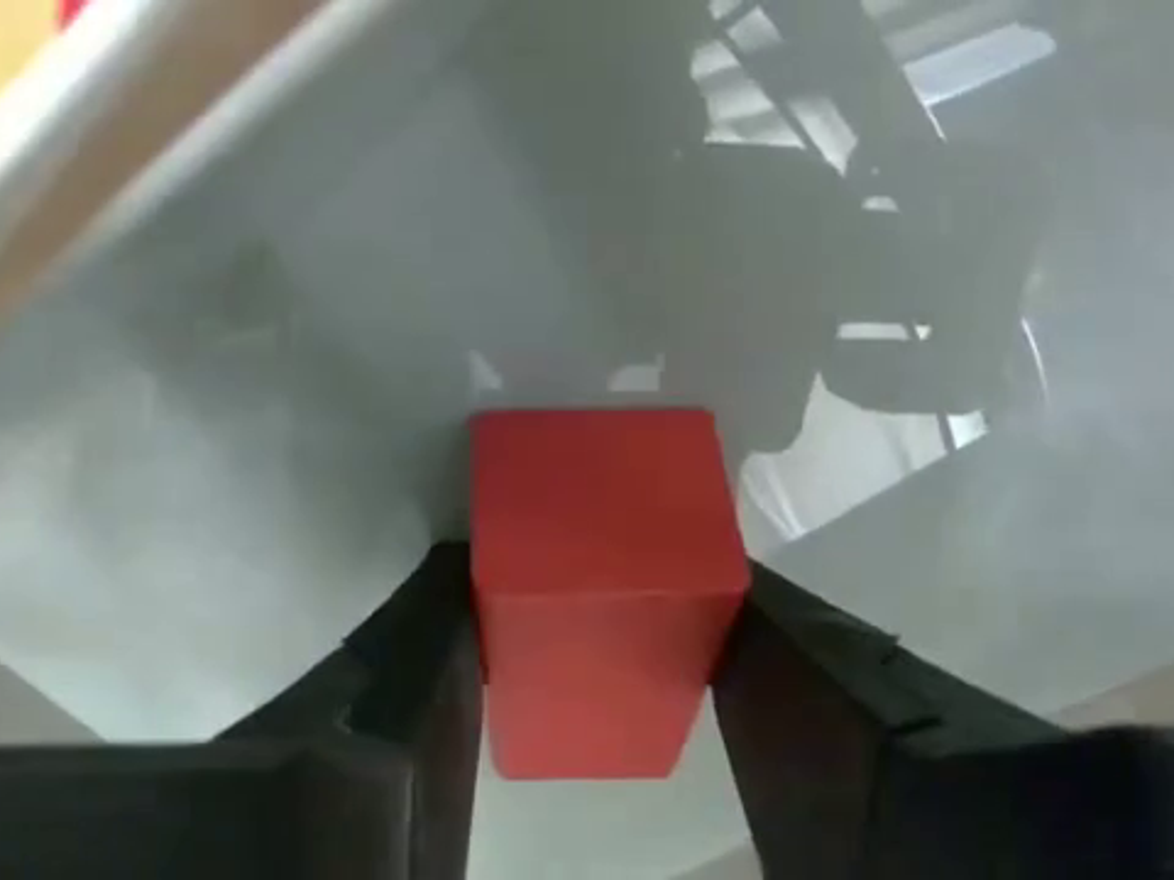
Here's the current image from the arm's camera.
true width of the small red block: 2.9 cm.
